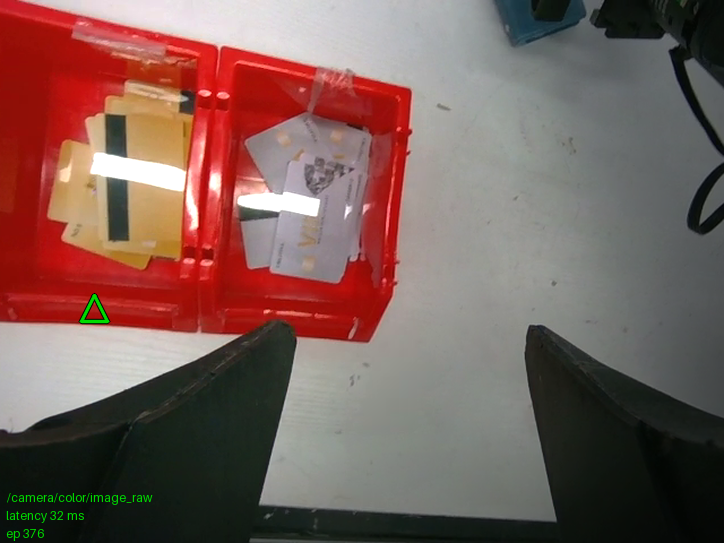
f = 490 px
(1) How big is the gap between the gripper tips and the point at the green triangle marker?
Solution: 0.254 meters, roughly.
